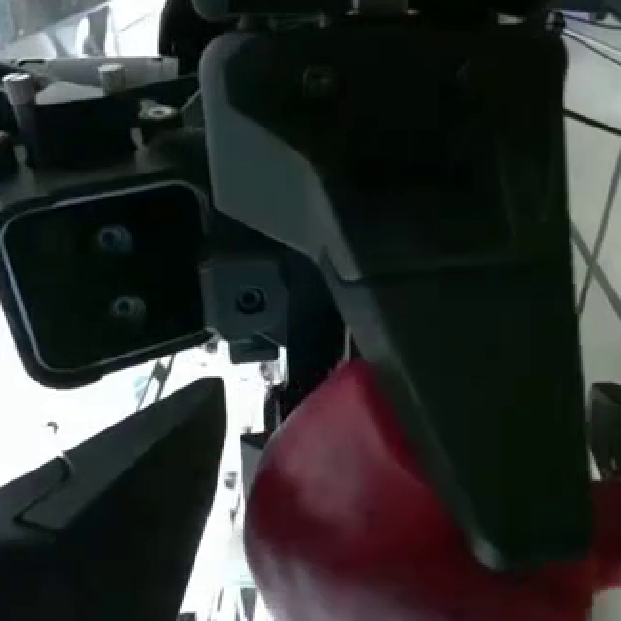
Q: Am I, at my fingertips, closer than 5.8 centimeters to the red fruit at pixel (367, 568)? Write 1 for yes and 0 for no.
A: 1
